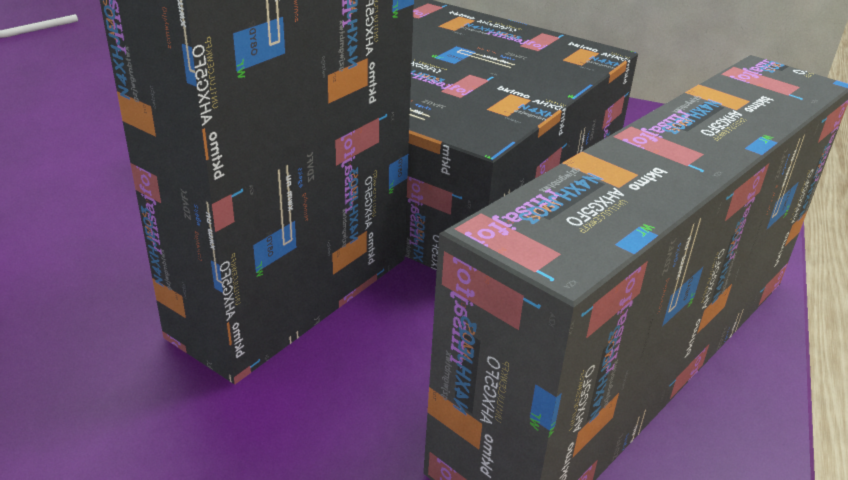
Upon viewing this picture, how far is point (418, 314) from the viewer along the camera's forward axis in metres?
0.308

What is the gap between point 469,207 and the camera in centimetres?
30.5

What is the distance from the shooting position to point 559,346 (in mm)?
180

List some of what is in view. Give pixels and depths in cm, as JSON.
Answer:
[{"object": "box", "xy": [619, 275], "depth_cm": 18.4}]

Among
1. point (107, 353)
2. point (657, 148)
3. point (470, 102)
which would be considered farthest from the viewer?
point (470, 102)

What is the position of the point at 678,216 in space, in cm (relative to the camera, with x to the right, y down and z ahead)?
(6.6, -0.6, 20.3)

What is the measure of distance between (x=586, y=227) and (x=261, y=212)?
106 mm

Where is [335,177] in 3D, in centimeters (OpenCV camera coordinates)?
(-3.1, -2.2, 27.4)

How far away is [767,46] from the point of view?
0.483 m

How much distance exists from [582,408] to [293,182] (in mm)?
117

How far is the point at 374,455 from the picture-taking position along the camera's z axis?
250mm

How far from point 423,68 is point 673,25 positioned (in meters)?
0.218

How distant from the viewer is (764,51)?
48.6 centimetres

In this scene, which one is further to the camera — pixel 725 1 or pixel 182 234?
pixel 725 1

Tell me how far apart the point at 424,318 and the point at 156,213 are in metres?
0.109

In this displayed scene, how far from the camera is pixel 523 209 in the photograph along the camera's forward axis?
0.203 meters

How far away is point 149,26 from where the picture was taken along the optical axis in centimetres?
21.0

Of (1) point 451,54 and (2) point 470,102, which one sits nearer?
(2) point 470,102
